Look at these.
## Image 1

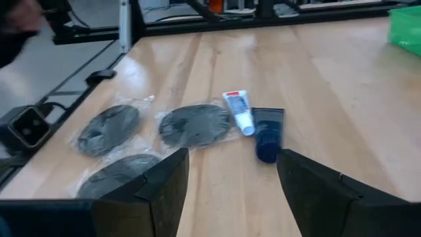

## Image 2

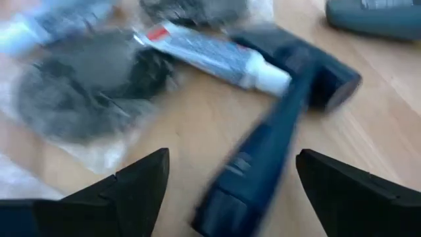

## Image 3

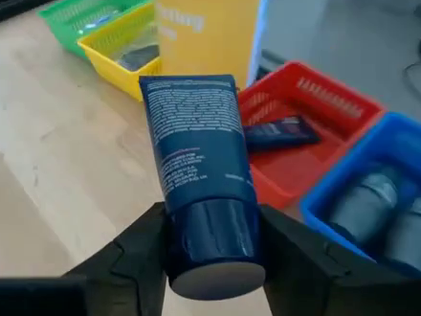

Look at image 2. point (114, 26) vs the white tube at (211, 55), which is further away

Point (114, 26).

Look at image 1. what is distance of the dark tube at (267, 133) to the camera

~24.0 centimeters.

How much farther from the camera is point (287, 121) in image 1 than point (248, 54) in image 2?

15.4 centimeters.

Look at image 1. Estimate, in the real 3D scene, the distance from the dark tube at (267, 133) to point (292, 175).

~15.4 centimeters.

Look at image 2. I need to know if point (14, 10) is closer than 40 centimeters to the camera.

Yep.

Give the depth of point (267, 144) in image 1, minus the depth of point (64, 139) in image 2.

11.5 centimeters.

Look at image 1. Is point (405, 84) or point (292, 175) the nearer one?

Point (292, 175).

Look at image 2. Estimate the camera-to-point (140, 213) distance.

~7.5 centimeters.

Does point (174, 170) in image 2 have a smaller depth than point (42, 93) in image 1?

Yep.

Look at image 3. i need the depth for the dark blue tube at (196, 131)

~9.5 centimeters.

